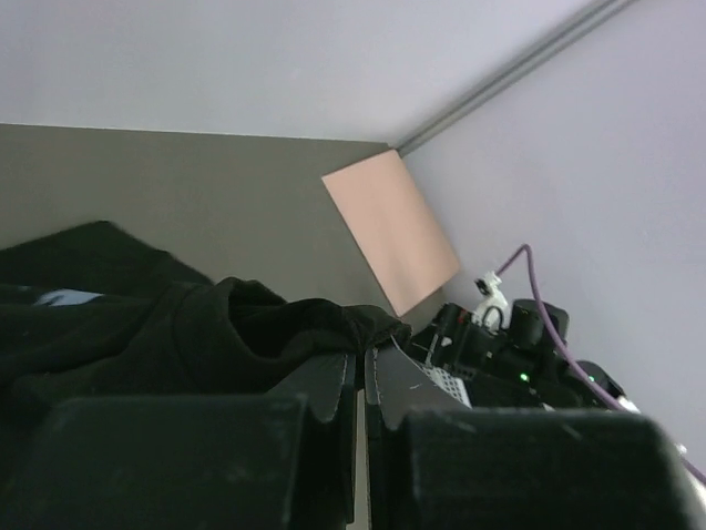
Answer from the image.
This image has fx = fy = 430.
Say the depth of the surface at (6, 145). A rough figure will do.

about 0.51m

What's the camera's distance to the surface at (21, 118)? A rough figure will do.

about 0.53m

What is the direct line distance between the surface at (123, 269) and the surface at (636, 106)? A rough figure will do.

about 0.82m

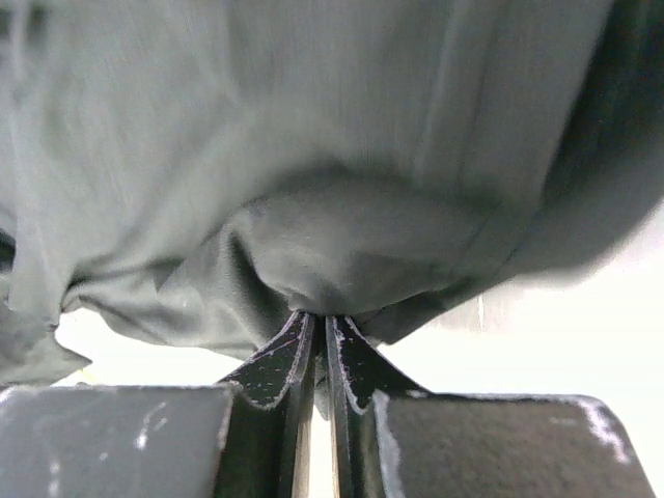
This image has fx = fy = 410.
Say the depth of the surface at (296, 196). A rough figure will do.

about 0.13m

What's the camera's distance to the surface at (489, 269)? A rough figure will do.

about 0.13m

What is the direct line distance between the surface at (149, 228) and the surface at (489, 269)? A rough figure will do.

about 0.15m

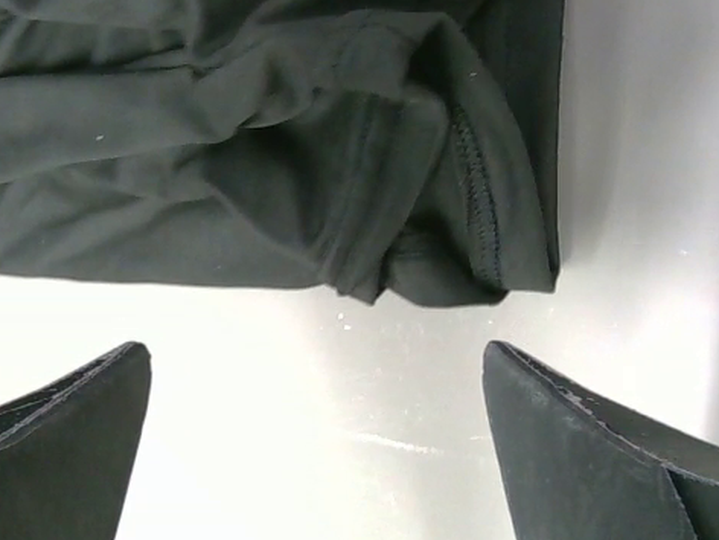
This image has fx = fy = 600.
Say the depth of the surface at (107, 458). A rough figure will do.

about 0.12m

What's the camera's distance to the surface at (38, 414)? A rough figure will do.

about 0.09m

What is the direct line distance between the surface at (162, 31) and the surface at (70, 257)? A rough figure will do.

about 0.12m

